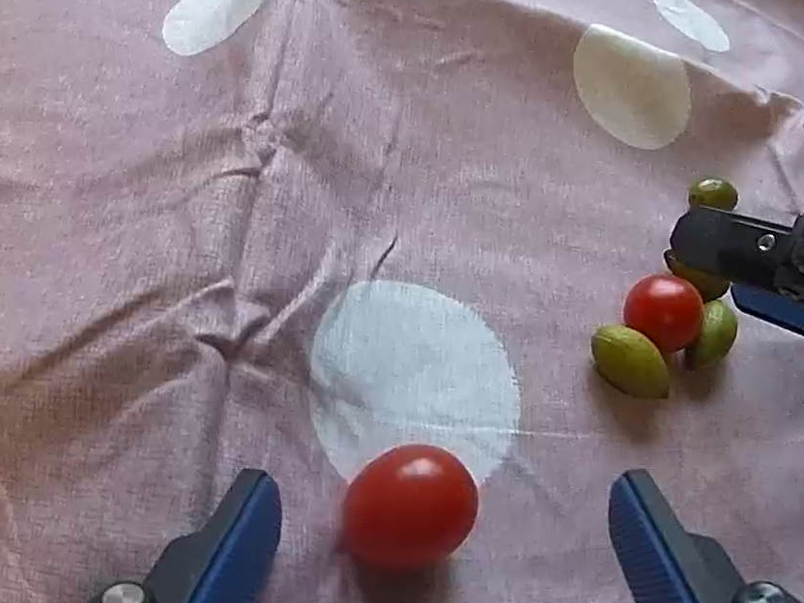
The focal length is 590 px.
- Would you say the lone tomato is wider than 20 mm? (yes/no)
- Yes.
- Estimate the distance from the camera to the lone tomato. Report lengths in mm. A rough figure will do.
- About 124 mm.
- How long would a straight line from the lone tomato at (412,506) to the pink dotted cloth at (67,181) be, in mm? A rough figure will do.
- They're about 151 mm apart.
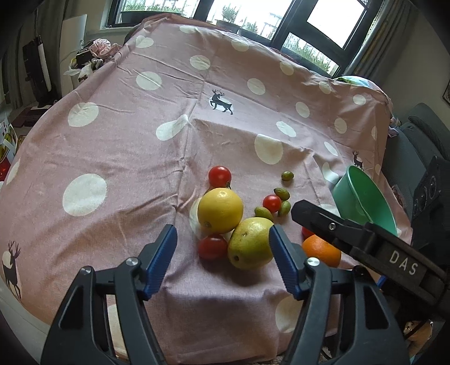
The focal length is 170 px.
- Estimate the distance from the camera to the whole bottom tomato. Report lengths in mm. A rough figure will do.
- About 168 mm.
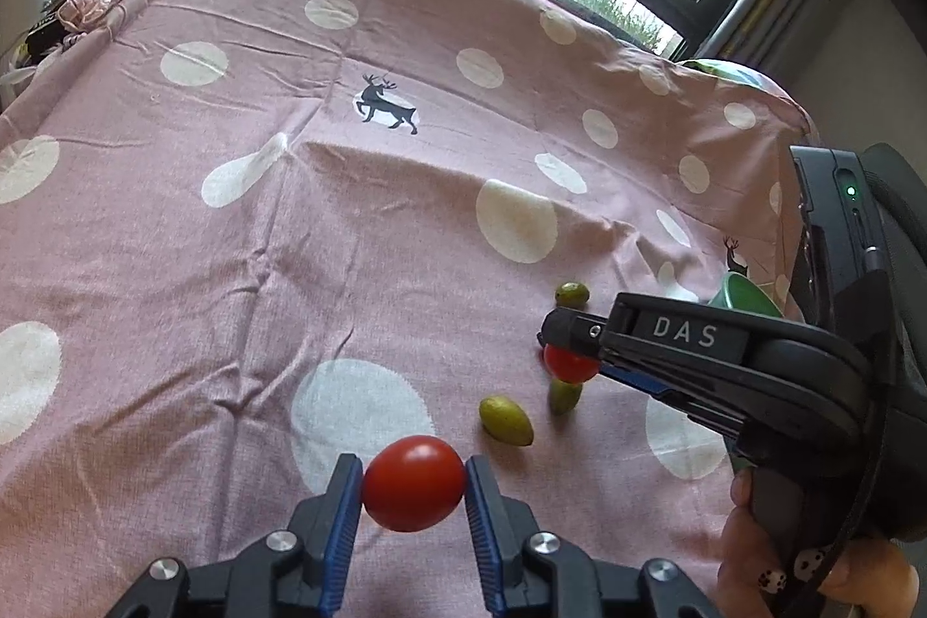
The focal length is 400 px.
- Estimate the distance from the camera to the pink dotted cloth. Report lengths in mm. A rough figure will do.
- About 156 mm.
